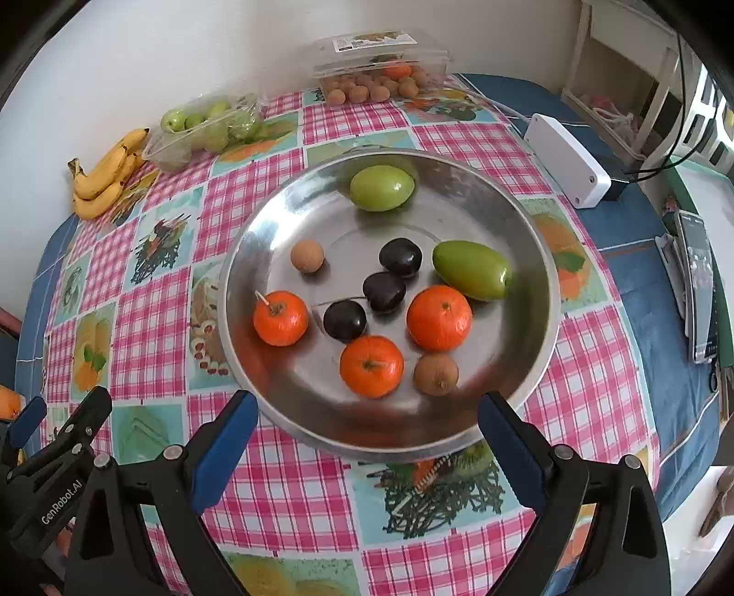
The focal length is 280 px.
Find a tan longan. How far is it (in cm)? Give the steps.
Location: (308, 256)
Endpoints: (294, 243), (320, 269)
Apparent size = √((320 - 294)² + (269 - 243)²) = 37 px
Real size ≈ 2.8 cm
Distance = focal length × real size / apparent size = 280 × 2.8 / 37 = 21.2 cm
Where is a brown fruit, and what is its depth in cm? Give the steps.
Location: (436, 374)
Endpoints: (436, 353), (436, 396)
Apparent size = 396 - 353 = 43 px
Real size ≈ 2.5 cm
Distance = focal length × real size / apparent size = 280 × 2.5 / 43 = 16.3 cm
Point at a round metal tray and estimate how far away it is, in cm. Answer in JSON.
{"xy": [257, 239], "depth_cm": 20.4}
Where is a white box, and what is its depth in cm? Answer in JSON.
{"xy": [569, 161], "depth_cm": 19.5}
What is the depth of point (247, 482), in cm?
15.9
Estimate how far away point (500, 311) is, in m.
0.182
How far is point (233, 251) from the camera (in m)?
0.190
